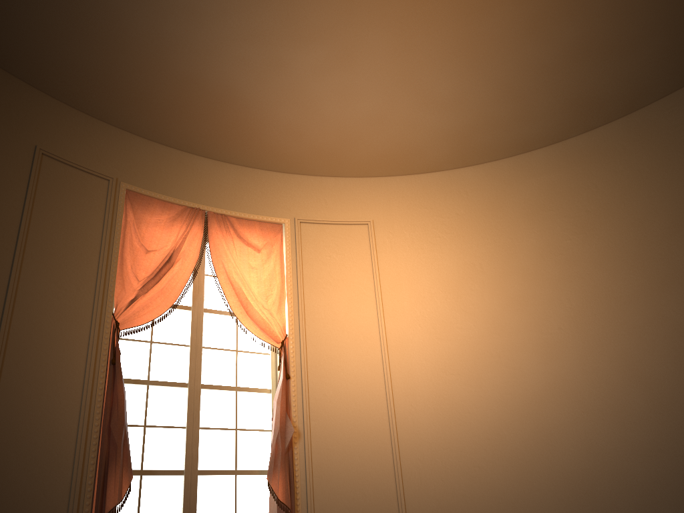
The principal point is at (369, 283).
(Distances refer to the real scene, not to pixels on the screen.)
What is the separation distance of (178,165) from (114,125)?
1.81 ft

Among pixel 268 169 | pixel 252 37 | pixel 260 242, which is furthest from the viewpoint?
pixel 268 169

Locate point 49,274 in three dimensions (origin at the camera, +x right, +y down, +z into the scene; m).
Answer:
(-2.08, -0.06, 3.84)

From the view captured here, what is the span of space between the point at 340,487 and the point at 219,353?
54.1 inches

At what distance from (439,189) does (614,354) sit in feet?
6.94

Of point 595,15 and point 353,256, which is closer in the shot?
point 595,15

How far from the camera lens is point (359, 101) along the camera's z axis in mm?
4666

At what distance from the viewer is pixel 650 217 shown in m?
4.71

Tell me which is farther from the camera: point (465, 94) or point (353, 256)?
point (353, 256)

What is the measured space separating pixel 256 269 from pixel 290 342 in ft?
2.23

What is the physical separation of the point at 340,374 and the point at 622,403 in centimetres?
211

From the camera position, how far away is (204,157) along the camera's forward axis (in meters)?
5.09

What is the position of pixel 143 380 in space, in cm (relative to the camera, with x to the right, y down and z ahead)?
(-160, 69, 421)

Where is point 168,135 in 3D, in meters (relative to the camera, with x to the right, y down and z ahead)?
(-1.63, -1.20, 4.81)

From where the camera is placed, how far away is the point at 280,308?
4.77 m

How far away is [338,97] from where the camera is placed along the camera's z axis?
461 cm

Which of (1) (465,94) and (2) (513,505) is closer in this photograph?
(2) (513,505)

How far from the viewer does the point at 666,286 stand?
14.7 ft

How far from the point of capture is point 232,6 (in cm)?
380

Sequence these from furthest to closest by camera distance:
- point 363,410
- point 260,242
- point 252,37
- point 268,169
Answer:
point 268,169 → point 260,242 → point 363,410 → point 252,37

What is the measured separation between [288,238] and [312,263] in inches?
12.1

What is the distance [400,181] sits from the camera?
5555mm

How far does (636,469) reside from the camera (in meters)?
4.14
